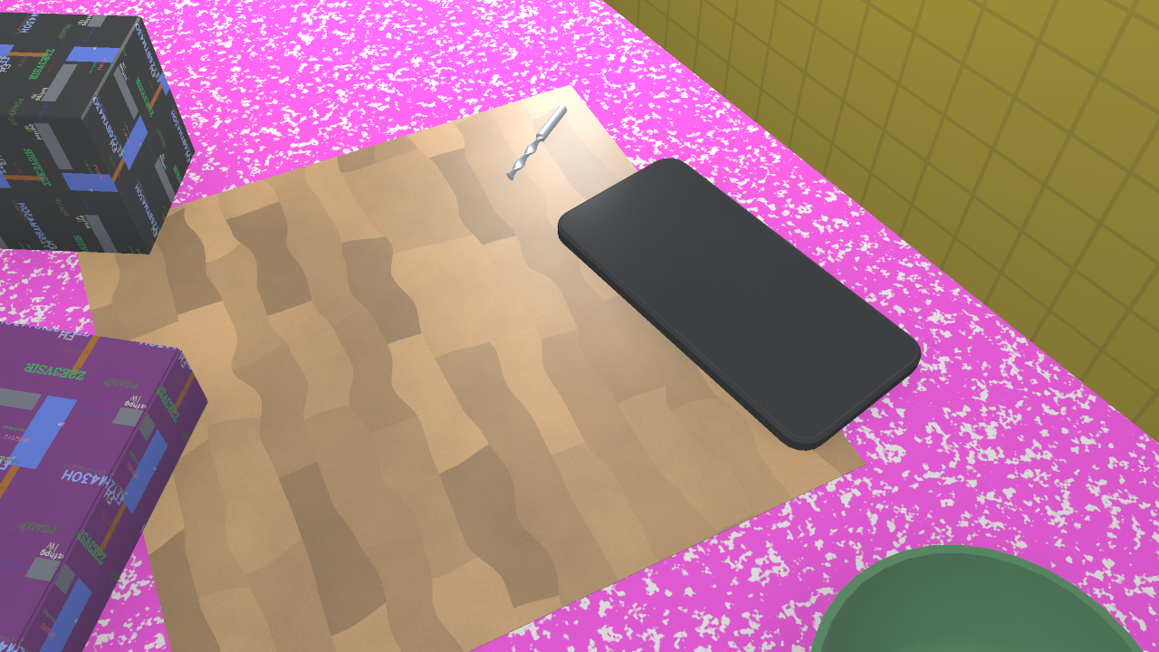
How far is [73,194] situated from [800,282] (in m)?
0.311

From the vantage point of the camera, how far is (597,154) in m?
0.486

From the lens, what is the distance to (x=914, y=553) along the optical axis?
1.053 ft

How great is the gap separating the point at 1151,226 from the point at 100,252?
66.1cm

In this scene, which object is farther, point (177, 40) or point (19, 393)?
point (177, 40)

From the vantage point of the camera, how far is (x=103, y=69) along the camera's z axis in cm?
40.2

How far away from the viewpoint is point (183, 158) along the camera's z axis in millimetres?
473

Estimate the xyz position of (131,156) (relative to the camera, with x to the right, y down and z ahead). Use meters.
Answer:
(-0.193, -0.073, 0.423)

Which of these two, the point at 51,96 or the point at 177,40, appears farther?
the point at 177,40

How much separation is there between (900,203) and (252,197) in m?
0.611

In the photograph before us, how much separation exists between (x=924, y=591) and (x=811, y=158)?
688mm

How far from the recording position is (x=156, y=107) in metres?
0.443

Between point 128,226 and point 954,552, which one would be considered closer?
point 954,552

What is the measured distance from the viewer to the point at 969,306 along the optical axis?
0.425 m

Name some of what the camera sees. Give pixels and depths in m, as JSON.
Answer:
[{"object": "phone", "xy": [741, 302], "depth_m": 0.415}]

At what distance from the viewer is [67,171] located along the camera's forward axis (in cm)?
40.5

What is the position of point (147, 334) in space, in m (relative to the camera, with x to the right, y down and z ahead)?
(-0.183, 0.004, 0.415)

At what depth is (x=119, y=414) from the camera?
348mm
